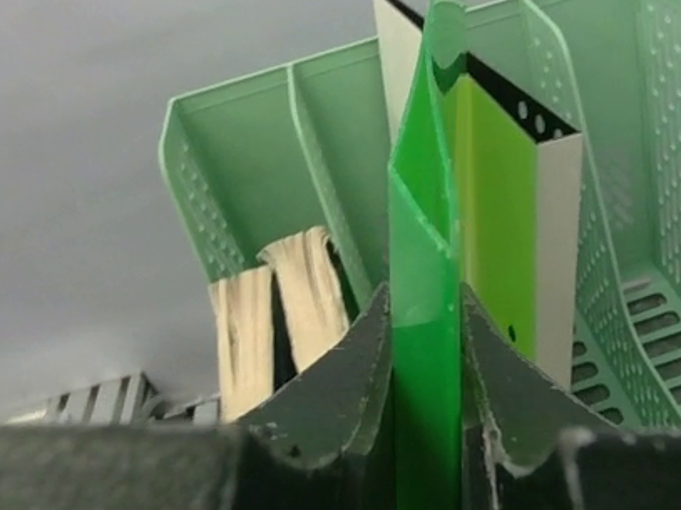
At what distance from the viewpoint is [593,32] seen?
472 millimetres

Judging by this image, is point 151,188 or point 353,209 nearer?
point 353,209

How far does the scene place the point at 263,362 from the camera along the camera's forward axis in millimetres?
370

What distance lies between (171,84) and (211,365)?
28.6 centimetres

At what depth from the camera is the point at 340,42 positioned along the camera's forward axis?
0.526 metres

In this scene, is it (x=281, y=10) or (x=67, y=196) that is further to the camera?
(x=67, y=196)

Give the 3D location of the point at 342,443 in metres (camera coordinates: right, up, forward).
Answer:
(0.000, -0.019, 0.074)

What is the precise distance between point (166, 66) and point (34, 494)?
52.9cm

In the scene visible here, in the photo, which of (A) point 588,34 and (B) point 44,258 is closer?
(A) point 588,34

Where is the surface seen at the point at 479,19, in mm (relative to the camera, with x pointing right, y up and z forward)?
(92, 155, 461)

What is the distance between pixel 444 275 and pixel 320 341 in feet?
0.877

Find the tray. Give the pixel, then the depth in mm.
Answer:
[680,248], 531 mm

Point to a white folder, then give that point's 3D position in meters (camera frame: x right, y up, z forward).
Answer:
(556, 229), at (0.085, 0.010, 0.277)

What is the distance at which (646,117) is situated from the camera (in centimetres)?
51.1

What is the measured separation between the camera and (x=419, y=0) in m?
0.509

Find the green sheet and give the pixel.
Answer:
(429, 229)

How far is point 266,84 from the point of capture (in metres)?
0.473

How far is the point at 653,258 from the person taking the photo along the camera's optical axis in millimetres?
591

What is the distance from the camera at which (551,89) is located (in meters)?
0.450

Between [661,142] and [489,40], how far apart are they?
15.1 centimetres
